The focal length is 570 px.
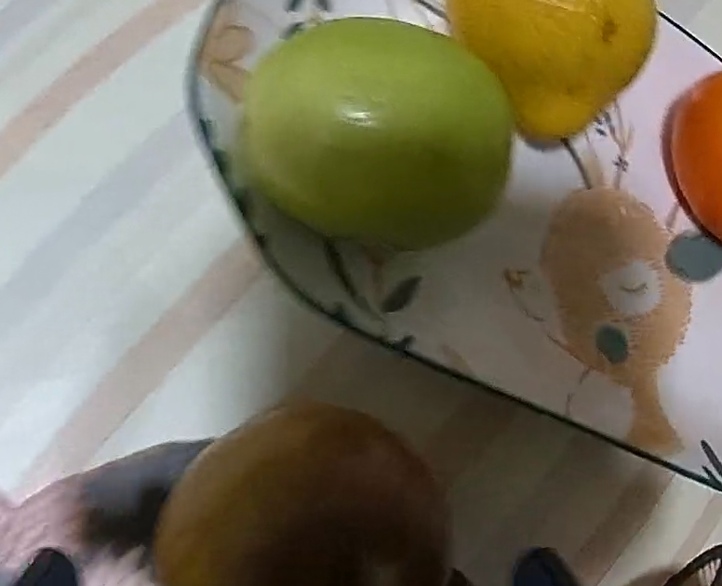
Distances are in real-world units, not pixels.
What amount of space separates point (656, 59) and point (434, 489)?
180mm

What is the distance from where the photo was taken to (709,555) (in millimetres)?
171

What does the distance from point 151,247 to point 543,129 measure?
11.6 cm

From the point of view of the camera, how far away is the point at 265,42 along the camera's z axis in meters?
0.149

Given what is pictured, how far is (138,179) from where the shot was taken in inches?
6.04

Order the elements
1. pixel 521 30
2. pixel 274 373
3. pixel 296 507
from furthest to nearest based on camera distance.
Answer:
pixel 274 373 → pixel 521 30 → pixel 296 507

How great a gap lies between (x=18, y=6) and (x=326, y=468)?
0.607ft

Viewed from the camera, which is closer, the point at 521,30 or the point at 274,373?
the point at 521,30

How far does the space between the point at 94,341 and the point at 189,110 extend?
0.074 metres

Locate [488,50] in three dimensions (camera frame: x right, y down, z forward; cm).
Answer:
(3.5, -6.6, 14.1)

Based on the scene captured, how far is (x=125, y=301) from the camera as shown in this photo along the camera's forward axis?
5.76 inches

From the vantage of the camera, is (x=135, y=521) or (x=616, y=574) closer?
(x=135, y=521)

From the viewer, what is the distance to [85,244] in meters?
0.147

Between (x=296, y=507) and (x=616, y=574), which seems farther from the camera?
(x=616, y=574)

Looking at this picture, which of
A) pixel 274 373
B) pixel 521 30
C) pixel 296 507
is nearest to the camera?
pixel 296 507

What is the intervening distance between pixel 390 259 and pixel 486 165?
1.76 inches

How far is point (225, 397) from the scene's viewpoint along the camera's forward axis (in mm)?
147

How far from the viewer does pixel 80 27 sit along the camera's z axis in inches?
6.27

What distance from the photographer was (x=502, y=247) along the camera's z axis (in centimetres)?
16.3

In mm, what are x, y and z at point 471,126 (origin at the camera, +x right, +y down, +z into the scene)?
(23, -35, 112)

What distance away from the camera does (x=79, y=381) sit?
0.139 m

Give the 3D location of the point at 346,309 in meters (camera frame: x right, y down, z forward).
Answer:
(-0.003, 0.004, 0.130)

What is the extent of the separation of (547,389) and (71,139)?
15.2cm
